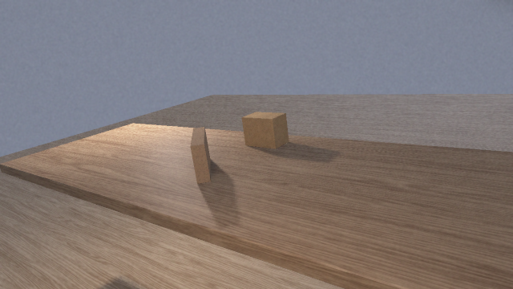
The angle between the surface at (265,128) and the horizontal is 90°.
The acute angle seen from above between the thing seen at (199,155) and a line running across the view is 83°.
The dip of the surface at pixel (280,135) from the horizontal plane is 90°.
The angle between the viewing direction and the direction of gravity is 73°.
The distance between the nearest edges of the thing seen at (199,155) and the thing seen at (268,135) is 120 mm.
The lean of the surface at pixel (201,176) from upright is 0°.
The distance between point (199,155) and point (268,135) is 246 mm.
